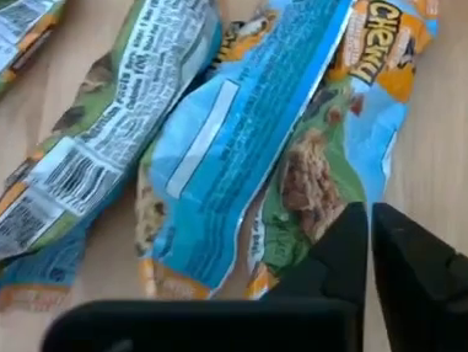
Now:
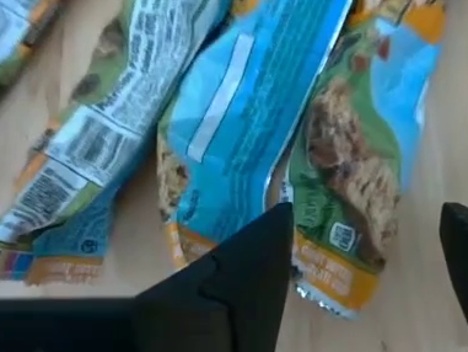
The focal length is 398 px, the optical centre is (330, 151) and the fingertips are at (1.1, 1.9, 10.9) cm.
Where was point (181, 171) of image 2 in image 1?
[159, 208]
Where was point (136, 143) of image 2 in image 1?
[117, 176]
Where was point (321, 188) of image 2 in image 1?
[291, 230]
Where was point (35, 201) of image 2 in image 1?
[9, 229]
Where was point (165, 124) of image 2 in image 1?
[147, 161]
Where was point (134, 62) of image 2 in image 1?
[121, 97]
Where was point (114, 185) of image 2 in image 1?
[91, 215]
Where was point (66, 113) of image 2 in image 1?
[49, 143]
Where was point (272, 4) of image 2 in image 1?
[257, 55]
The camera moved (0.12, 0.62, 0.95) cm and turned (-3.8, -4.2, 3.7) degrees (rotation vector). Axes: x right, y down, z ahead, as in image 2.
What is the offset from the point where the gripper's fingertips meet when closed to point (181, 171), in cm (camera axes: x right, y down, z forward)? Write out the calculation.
In image 1: (159, 208)
Lens distortion: small
Corrected for the turn = (159, 208) rotated by (3.8, 4.2, -3.7) degrees = (197, 190)
Parallax in y = 190 - 171 = 19 px
Pixels from centre = 190 - 151 = 39 px
Depth = (focal length · move down - pixels from centre · move ahead) / parallax = (398 · 0.62 - 39 · 0.95) / 19 = (246.76 - 37.05) / 19 = 209.71 / 19 = 11.0 cm
Right of the camera = (x - centre x) · depth / focal length = (181 - 330) · 11.0 / 398 = -4.1 cm
Down from the camera = (y - centre y) · depth / focal length = (171 - 151) · 11.0 / 398 = 0.6 cm
Offset = (right, down, depth) - fingertips = (-4.1, 0.6, 11.0) - (1.1, 1.9, 10.9) = (-5.2, -1.3, 0.1) cm
If I closed now, would that point be between the fingertips? no
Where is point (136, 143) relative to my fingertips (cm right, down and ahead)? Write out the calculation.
In image 1: (117, 176)
Lens distortion: small
Corrected for the turn = (117, 176) rotated by (3.8, 4.2, -3.7) degrees = (155, 161)
Parallax in x = 155 - 136 = 19 px
Pixels from centre = 155 - 330 = -175 px
Depth = (focal length · move right - pixels from centre · move ahead) / parallax = (398 · 0.12 - (-175) · 0.95) / 19 = (47.76 - (-166.25)) / 19 = 214.01 / 19 = 11.3 cm
Right of the camera = (x - centre x) · depth / focal length = (136 - 330) · 11.3 / 398 = -5.5 cm
Down from the camera = (y - centre y) · depth / focal length = (143 - 151) · 11.3 / 398 = -0.2 cm
Offset = (right, down, depth) - fingertips = (-5.5, -0.2, 11.3) - (1.1, 1.9, 10.9) = (-6.6, -2.1, 0.4) cm
If I closed now, would that point be between the fingertips? no
